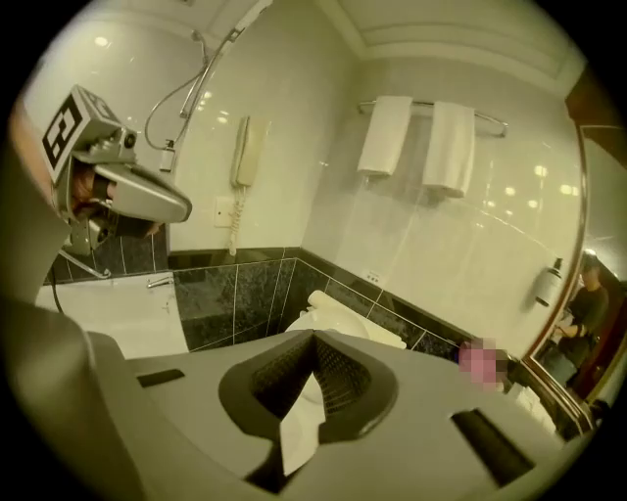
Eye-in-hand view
How much distance separates the camera from point column 256, row 198? A rough figure will do. -> Close to 0.48 meters.
What's the camera depth reading for point column 424, row 245? A rough figure will do. -> It's about 0.45 meters away.
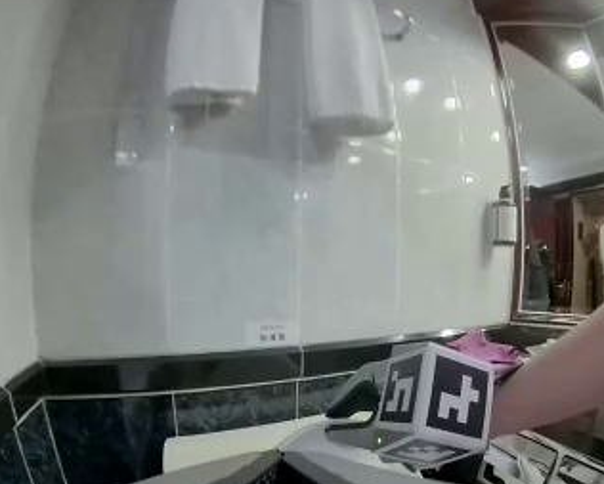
How much distance separates the camera from point column 394, row 297? A rough figure will do. -> Close to 0.60 meters.
What's the camera depth reading for point column 54, row 198? A rough figure will do. -> It's about 0.38 meters away.
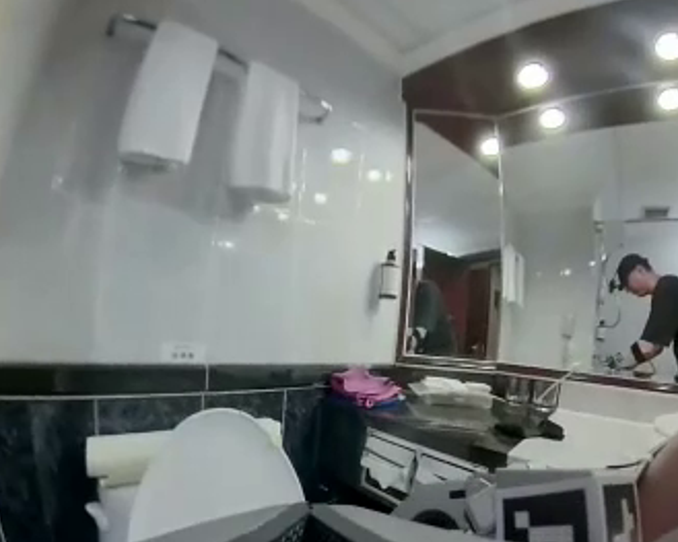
How much distance separates the camera from point column 415, row 371? A rough figure will do. -> Close to 1.08 meters.
What's the camera depth reading for point column 159, row 404? A rough figure will do. -> It's about 0.55 meters away.
